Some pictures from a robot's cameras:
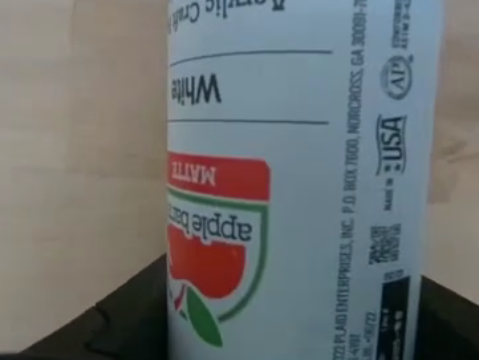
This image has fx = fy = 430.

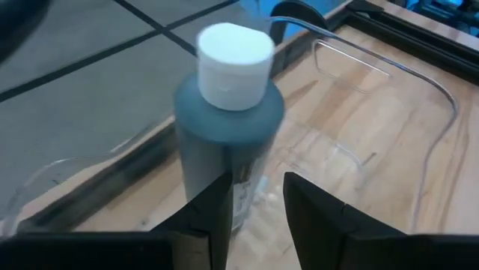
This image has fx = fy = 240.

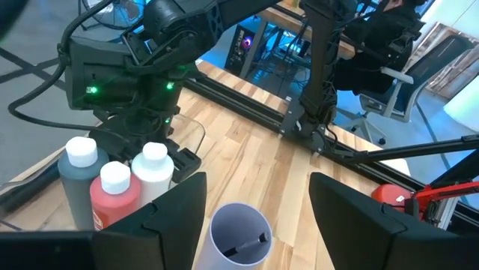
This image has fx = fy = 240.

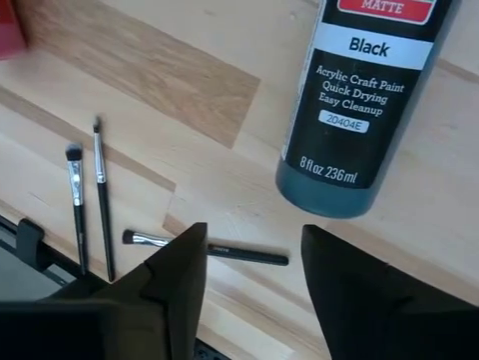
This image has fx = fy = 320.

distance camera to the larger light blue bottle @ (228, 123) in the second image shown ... 9.2 cm
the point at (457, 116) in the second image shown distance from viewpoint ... 32.3 cm
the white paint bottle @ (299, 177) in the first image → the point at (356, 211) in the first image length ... 1.0 cm
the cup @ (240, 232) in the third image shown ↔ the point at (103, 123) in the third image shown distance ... 23.5 cm
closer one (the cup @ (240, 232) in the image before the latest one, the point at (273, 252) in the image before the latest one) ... the cup @ (240, 232) in the image before the latest one
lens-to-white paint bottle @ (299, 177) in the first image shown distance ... 6.1 cm
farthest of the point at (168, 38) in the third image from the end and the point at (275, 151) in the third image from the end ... the point at (168, 38) in the third image from the end
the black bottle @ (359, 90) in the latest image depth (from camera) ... 12.1 cm
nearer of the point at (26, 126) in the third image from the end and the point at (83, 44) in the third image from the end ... the point at (26, 126) in the third image from the end
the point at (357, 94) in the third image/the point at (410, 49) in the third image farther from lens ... the point at (357, 94) in the third image
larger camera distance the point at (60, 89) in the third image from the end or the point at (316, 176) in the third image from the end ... the point at (60, 89) in the third image from the end
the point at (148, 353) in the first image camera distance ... 7.1 cm
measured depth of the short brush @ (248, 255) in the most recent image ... 22.7 cm
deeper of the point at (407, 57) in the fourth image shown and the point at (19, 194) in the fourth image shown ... the point at (19, 194) in the fourth image shown
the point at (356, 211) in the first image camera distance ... 6.2 cm
